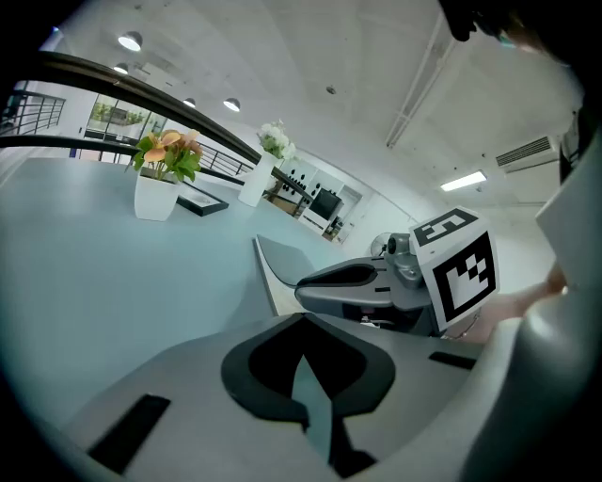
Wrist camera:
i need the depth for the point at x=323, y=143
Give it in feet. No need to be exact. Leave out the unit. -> 11
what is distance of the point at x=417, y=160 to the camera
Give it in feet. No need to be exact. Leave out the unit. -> 9
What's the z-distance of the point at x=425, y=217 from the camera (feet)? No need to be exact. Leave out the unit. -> 10
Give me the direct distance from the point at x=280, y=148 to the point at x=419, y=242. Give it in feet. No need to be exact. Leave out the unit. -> 2
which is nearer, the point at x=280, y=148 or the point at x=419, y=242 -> point at x=419, y=242
